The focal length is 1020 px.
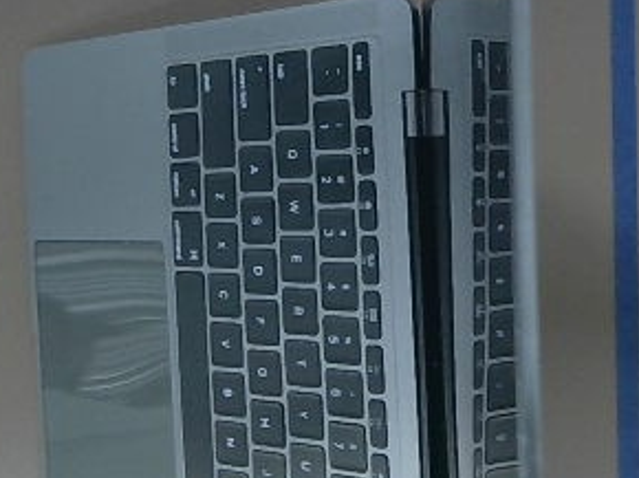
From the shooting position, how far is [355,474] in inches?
16.17

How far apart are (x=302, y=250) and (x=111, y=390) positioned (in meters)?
0.116

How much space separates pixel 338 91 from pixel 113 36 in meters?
0.112

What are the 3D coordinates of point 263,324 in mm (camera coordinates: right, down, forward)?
(-23, 35, 432)

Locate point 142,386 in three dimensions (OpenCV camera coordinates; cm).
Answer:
(-7.6, 6.4, 46.4)

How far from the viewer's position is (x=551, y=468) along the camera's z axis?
42.1 centimetres

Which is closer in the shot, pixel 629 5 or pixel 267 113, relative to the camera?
pixel 629 5

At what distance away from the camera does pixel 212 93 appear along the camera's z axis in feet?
1.446

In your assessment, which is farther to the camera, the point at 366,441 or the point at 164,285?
the point at 164,285

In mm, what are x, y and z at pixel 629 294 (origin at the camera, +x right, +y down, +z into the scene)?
(126, 23, 406)

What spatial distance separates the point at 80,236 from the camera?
0.472m

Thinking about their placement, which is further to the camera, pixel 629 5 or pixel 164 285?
pixel 164 285

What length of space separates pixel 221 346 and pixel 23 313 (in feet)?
0.339

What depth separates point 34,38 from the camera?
47.5 cm

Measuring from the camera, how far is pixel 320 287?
0.417 m

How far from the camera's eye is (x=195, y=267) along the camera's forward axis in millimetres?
447

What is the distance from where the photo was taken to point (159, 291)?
0.456 m

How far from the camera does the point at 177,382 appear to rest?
0.455m

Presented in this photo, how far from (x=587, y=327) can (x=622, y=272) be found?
0.089 feet

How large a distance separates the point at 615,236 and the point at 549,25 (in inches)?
3.56

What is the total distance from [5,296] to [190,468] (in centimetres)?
11.9
